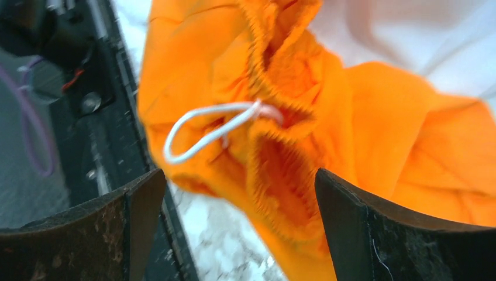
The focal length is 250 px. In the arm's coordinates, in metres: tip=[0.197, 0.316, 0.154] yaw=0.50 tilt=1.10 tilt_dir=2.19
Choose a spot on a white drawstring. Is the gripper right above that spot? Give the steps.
White drawstring: at (255, 109)
Spot straight below the gripper: (246, 176)
Gap right in the image ≈ 0.007 m
Gap up in the image ≈ 0.044 m
Image right, in the arm's axes = (cos(yaw), sin(yaw)) = (cos(0.50), sin(0.50)) = (0.878, 0.479)
Image up, in the arm's axes = (-sin(yaw), cos(yaw)) = (-0.479, 0.878)
Move = gap right × image right + gap up × image up = 0.007 × (0.878, 0.479) + 0.044 × (-0.479, 0.878) = (-0.015, 0.042) m
Goal = tip + move = (0.197, 0.316) + (-0.015, 0.042) = (0.182, 0.358) m
Length of the move = √((-0.015)² + 0.042²) = 0.045 m
Lined up (within 0.02 m)? 0.045 ≥ 0.02, so no
